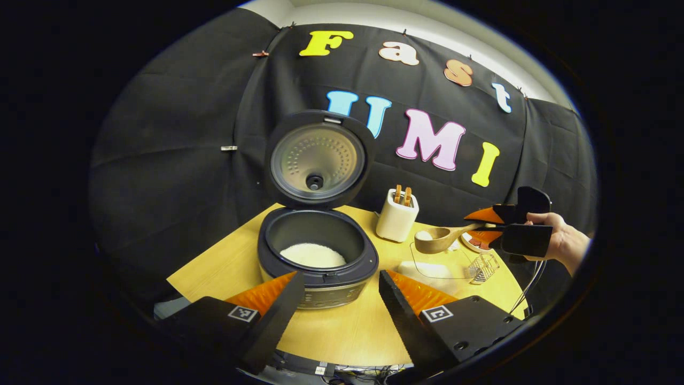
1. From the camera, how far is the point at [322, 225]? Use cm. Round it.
It's roughly 41 cm from the lens.
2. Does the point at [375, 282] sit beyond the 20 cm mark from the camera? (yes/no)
Yes
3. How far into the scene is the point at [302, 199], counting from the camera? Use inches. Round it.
16 in or so.
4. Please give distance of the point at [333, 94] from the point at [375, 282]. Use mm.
approx 921 mm
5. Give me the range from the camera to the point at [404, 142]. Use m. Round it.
The camera is 0.76 m from the point at [404, 142].
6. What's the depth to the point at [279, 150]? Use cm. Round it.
31 cm.
